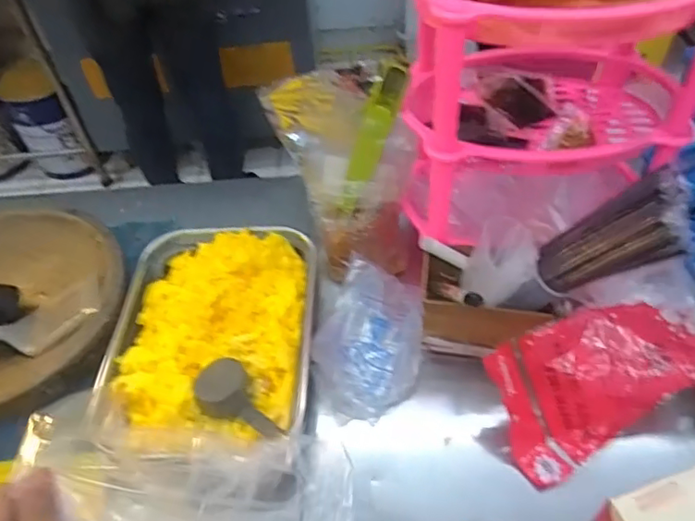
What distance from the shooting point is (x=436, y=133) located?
56.4 cm

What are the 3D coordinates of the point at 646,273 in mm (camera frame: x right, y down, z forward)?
(312, 14, 607)

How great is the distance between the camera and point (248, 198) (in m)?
0.87

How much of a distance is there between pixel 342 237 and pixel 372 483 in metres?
0.28

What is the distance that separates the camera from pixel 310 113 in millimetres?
651

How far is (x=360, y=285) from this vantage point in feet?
2.20

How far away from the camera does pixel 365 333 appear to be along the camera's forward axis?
25.47 inches

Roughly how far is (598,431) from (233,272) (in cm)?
41.6

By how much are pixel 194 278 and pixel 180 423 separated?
17.2 cm

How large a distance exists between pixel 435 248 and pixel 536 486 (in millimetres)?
254

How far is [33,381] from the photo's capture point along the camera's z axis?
1.918 feet

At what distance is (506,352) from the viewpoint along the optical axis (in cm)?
55.0

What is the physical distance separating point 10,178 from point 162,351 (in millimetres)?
2051

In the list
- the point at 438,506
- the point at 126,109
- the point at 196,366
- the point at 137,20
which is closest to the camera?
the point at 438,506

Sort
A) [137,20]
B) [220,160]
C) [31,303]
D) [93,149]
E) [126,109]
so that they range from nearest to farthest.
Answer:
[31,303] < [137,20] < [126,109] < [220,160] < [93,149]

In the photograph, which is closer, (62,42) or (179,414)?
(179,414)

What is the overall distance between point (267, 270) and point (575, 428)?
0.37m

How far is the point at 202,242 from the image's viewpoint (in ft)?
2.37

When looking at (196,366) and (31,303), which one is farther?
(31,303)

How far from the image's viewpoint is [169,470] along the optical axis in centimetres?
42.8

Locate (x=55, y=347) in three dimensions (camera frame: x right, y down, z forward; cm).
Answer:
(-31.0, 9.3, 62.0)

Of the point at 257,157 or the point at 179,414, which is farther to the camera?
the point at 257,157

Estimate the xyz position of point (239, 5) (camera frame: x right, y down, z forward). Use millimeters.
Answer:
(-310, -735, 1676)
